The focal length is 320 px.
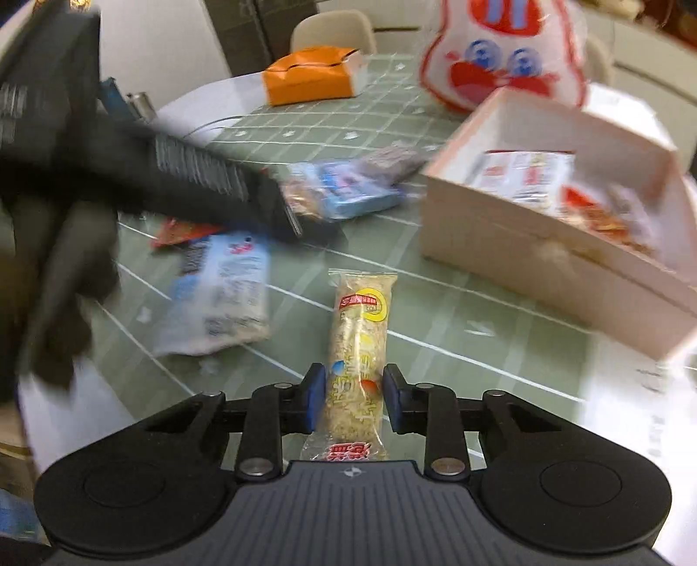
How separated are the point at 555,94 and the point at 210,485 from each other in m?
0.419

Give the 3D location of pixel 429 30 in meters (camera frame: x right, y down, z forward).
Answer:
(0.093, -0.315, 0.284)

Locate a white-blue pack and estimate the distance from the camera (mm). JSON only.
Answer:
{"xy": [222, 296], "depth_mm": 217}

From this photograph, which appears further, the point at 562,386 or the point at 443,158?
the point at 443,158

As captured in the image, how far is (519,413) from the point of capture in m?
0.075

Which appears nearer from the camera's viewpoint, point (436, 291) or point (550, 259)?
point (550, 259)

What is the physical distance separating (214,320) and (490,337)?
7.01 inches

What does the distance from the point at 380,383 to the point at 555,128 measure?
298 millimetres

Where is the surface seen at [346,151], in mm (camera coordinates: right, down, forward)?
(-7, -159, 337)

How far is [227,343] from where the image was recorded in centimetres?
19.9

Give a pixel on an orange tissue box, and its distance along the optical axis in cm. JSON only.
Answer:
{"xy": [314, 79], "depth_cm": 42.6}

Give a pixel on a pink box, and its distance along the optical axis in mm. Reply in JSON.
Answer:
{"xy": [540, 244], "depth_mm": 154}

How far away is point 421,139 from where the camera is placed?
0.328 metres

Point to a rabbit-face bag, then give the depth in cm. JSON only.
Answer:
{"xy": [501, 57], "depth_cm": 25.2}

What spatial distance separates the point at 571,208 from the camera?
197 millimetres

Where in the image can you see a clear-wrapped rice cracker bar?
(357, 348)

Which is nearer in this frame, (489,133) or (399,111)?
(489,133)

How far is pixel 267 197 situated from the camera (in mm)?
122

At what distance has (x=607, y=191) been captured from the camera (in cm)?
22.8

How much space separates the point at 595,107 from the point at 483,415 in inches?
20.40

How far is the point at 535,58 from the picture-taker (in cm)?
23.8

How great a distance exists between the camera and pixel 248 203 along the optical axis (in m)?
0.116
